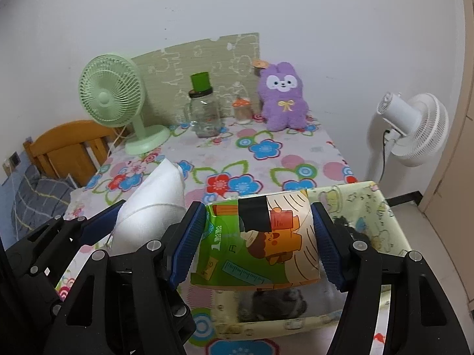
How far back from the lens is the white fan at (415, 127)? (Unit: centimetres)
52.8

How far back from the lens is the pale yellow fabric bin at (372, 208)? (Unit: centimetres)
22.0

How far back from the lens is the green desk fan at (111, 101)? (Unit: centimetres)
40.9

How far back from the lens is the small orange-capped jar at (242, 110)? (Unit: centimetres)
61.0

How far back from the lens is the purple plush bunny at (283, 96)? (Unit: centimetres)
55.1

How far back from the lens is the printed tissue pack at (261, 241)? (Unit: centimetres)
9.8

